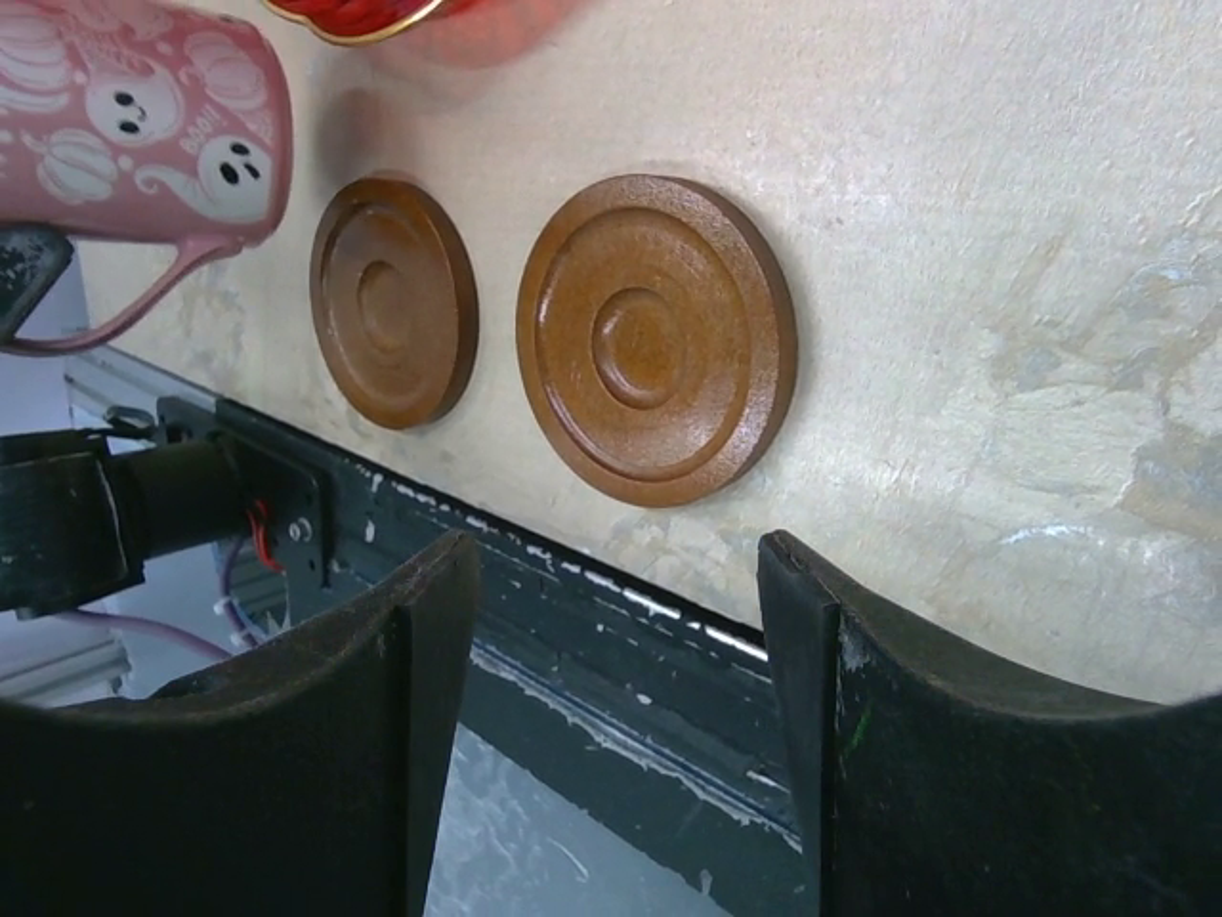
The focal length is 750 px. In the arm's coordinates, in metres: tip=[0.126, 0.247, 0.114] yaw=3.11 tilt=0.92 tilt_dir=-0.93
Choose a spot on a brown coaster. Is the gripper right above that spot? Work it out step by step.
Brown coaster: at (655, 310)
Spot straight below the gripper: (837, 462)
Offset right in the image ≈ -0.060 m
Offset up in the image ≈ 0.045 m
Image right, in the arm's axes = (cos(yaw), sin(yaw)) = (cos(3.11), sin(3.11)) = (-1.000, 0.032)
Image up, in the arm's axes = (-sin(yaw), cos(yaw)) = (-0.032, -1.000)
Move = offset right × image right + offset up × image up = -0.060 × (-1.000, 0.032) + 0.045 × (-0.032, -1.000) = (0.059, -0.047) m
Goal = tip + move = (0.126, 0.247) + (0.059, -0.047) = (0.185, 0.200) m
Distance to move = √(0.059² + (-0.047)²) = 0.075 m
Lined up (within 0.02 m)? 0.075 ≥ 0.02, so no
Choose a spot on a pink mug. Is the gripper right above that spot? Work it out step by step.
Pink mug: at (146, 119)
Spot straight below the gripper: (837, 462)
Offset right in the image ≈ -0.206 m
Offset up in the image ≈ 0.111 m
Image right, in the arm's axes = (cos(yaw), sin(yaw)) = (cos(3.11), sin(3.11)) = (-1.000, 0.032)
Image up, in the arm's axes = (-sin(yaw), cos(yaw)) = (-0.032, -1.000)
Move = offset right × image right + offset up × image up = -0.206 × (-1.000, 0.032) + 0.111 × (-0.032, -1.000) = (0.202, -0.118) m
Goal = tip + move = (0.126, 0.247) + (0.202, -0.118) = (0.328, 0.129) m
Distance to move = √(0.202² + (-0.118)²) = 0.234 m
Lined up (within 0.02 m)? 0.234 ≥ 0.02, so no
